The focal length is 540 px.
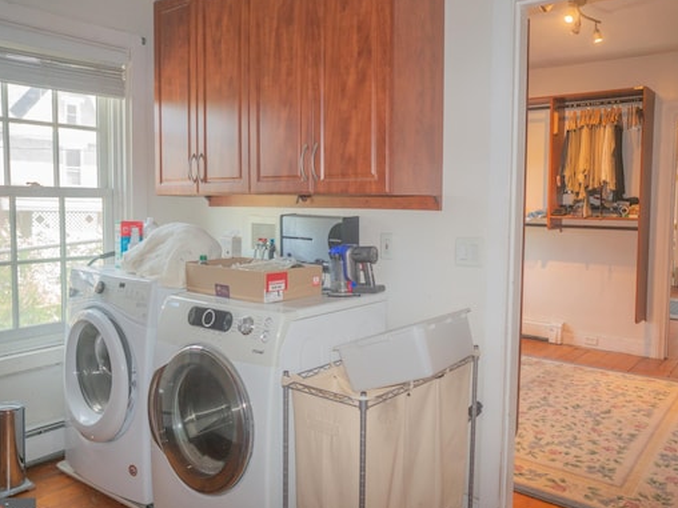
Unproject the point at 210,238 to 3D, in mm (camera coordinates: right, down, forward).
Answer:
(-590, -75, 2545)

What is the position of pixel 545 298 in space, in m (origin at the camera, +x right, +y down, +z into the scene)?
(1.94, 0.41, 5.02)

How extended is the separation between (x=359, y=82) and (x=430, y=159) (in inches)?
15.9

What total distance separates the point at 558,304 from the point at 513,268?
128 inches

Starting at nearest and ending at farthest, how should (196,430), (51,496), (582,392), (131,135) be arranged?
(196,430)
(51,496)
(131,135)
(582,392)

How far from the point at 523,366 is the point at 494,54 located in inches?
114

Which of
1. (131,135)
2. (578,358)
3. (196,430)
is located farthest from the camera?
(578,358)

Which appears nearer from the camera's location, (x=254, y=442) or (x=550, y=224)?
(x=254, y=442)

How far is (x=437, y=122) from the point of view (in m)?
2.12

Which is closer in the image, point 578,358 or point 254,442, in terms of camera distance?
point 254,442

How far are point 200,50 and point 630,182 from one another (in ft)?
12.0

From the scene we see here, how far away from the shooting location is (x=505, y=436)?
207cm

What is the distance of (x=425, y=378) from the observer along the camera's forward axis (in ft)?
5.70

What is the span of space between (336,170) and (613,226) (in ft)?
11.2

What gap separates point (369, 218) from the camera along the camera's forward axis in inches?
97.6

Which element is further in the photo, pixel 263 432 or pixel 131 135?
pixel 131 135

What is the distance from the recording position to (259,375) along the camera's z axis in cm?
179

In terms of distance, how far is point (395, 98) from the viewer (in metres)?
1.95

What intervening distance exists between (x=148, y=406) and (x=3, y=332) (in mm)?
1063

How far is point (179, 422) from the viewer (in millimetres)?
2075

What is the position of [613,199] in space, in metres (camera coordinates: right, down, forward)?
(2.33, -0.46, 4.48)

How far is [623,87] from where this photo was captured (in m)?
4.49

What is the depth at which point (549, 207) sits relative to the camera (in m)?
4.65
